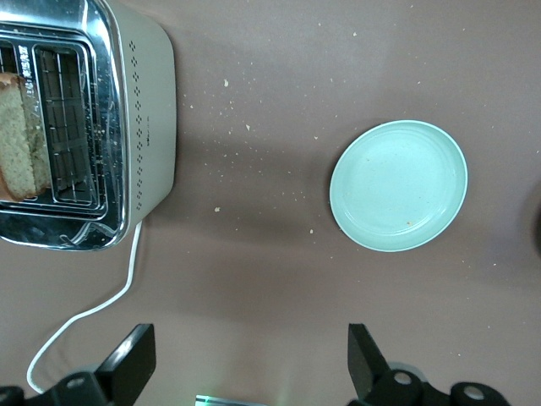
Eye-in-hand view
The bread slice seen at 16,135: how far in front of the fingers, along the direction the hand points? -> Roughly 119 millimeters
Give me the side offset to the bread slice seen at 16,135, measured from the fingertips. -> Left by 207 millimeters
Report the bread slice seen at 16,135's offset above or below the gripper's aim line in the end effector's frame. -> Up by 112 millimeters
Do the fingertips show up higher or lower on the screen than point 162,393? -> Higher
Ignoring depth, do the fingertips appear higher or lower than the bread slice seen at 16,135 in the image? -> Lower
